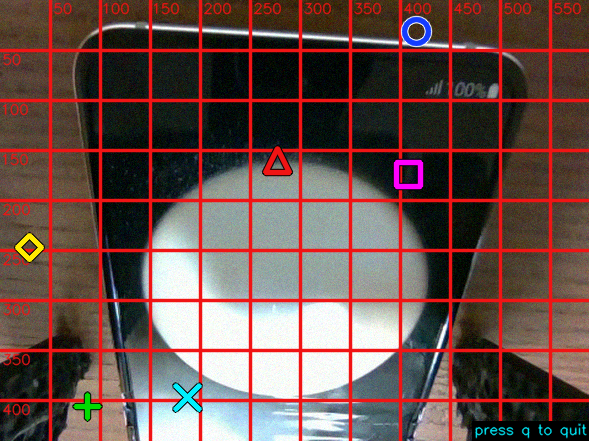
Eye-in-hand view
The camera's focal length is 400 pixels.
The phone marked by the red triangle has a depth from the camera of 3 in.
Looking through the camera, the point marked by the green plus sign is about 4 in away.
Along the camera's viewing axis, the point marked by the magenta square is 3 in out.
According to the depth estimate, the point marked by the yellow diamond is 3 in from the camera.
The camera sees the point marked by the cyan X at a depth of 4 in.
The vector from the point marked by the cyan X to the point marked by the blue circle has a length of 3 in.
